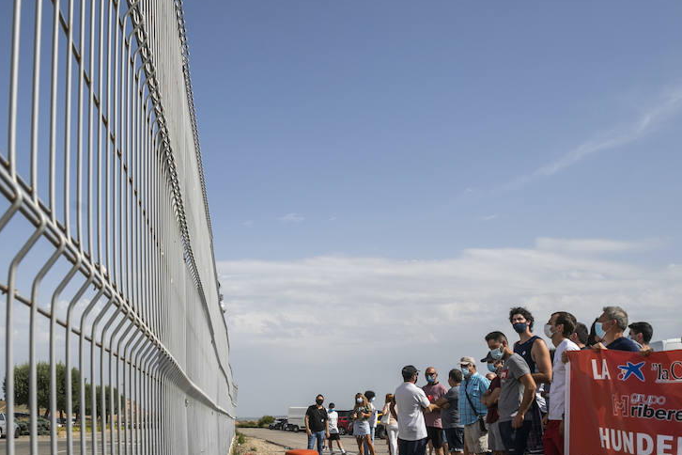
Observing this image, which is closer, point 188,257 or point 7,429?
point 7,429

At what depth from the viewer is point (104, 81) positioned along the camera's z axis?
2.02 meters

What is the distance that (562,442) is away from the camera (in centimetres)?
787

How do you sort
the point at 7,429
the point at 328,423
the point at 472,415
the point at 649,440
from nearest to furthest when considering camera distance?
1. the point at 7,429
2. the point at 649,440
3. the point at 472,415
4. the point at 328,423

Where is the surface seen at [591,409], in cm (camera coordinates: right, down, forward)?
(242, 179, 763)

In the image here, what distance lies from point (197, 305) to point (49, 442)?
13.8 feet

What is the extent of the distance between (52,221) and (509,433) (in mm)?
7909

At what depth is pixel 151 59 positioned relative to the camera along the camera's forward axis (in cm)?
293

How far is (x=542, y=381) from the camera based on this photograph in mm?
8304

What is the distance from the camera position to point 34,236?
3.74 ft

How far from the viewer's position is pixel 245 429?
6339 centimetres

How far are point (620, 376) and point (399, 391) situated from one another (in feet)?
14.7

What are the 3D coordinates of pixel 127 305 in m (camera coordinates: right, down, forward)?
(-0.61, 0.22, 2.10)

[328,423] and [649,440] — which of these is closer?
[649,440]

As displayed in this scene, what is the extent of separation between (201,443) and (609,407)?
4092mm

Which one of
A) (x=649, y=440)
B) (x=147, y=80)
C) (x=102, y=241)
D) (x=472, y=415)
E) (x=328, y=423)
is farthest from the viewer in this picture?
(x=328, y=423)

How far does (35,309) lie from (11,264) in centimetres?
13

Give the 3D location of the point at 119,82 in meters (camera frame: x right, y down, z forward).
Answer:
(-0.68, -0.45, 2.30)

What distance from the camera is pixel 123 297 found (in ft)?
6.82

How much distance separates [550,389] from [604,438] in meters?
0.88

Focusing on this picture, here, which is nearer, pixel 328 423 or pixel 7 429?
pixel 7 429

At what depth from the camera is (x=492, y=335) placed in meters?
10.2

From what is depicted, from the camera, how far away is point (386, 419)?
21349mm
